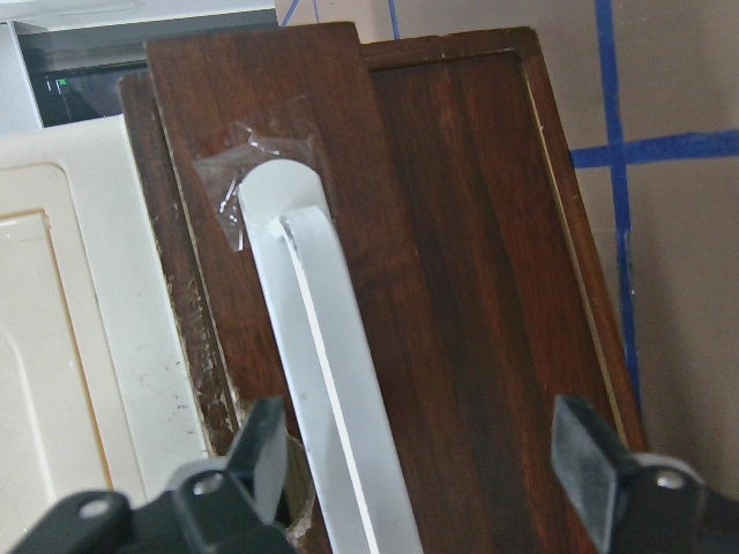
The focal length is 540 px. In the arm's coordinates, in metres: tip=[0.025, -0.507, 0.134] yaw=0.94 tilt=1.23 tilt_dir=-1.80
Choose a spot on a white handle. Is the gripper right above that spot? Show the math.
White handle: at (296, 247)
Where the gripper would land: (417, 405)
Error right in the picture ≈ -0.038 m
Error up in the picture ≈ 0.039 m
Picture right, in the arm's axes = (cos(yaw), sin(yaw)) = (cos(0.94), sin(0.94)) = (0.590, 0.808)
Picture up, in the arm's axes = (-sin(yaw), cos(yaw)) = (-0.808, 0.590)
Move = error right · picture right + error up · picture up = -0.038 · (0.590, 0.808) + 0.039 · (-0.808, 0.590) = (-0.054, -0.008) m
New position = tip + move = (0.025, -0.507) + (-0.054, -0.008) = (-0.029, -0.515) m
Distance to move = √((-0.054)² + (-0.008)²) = 0.055 m
Lined up (within 0.02 m)? 0.055 ≥ 0.02, so no
